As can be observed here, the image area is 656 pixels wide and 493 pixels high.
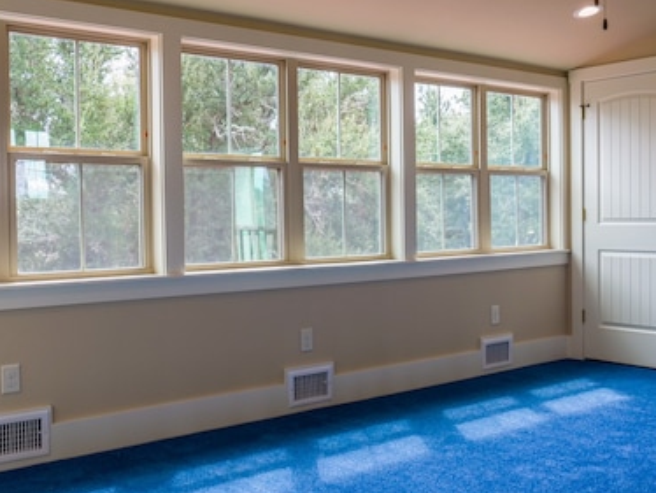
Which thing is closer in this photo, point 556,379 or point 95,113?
point 95,113

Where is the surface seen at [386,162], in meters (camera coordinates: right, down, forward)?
(0.38, -0.55, 4.75)

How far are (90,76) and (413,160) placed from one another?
2058 millimetres

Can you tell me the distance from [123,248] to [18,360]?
733 millimetres

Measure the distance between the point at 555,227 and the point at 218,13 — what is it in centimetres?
311

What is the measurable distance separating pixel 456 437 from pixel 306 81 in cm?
222

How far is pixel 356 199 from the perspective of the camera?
4.64 metres

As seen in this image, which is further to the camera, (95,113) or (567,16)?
(567,16)

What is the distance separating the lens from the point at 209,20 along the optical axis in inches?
155

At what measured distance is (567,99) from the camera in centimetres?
561

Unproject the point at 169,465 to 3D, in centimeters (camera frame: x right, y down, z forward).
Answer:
(-72, 100, 341)

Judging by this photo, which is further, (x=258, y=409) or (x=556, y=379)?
(x=556, y=379)

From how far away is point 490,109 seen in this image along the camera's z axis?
17.5 feet

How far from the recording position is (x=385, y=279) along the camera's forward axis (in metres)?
4.63

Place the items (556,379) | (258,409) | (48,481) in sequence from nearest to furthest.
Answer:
(48,481) < (258,409) < (556,379)

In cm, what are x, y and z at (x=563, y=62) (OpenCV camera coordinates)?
(176, -138, 541)

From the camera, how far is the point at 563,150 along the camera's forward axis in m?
5.62

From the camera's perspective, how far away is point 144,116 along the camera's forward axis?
3847 millimetres

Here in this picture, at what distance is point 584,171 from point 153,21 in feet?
11.1

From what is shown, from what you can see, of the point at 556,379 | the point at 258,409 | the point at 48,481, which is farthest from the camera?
the point at 556,379

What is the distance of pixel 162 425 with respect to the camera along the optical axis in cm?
382

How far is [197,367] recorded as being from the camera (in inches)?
155

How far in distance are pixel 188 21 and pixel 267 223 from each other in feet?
3.89
